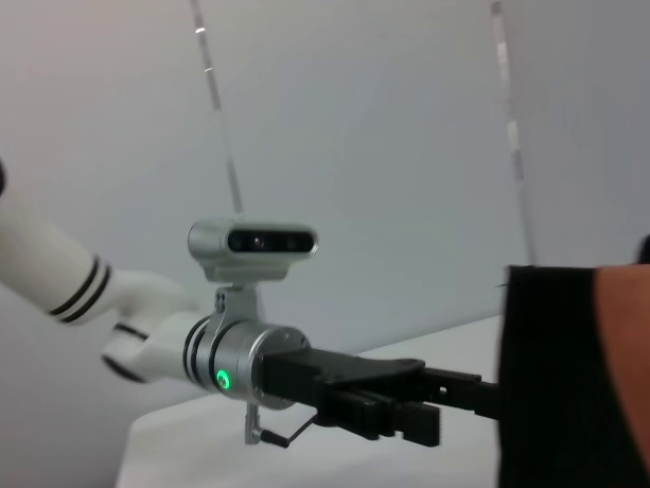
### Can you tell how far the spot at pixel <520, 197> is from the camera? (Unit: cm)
92.7 cm

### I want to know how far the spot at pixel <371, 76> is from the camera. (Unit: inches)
33.9 in

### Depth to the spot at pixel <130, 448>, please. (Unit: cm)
78.4 cm

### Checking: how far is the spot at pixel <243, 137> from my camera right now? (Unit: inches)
33.1 in

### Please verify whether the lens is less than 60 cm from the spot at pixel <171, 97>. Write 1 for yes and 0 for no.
0

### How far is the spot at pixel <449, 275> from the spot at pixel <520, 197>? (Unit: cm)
15.1 cm

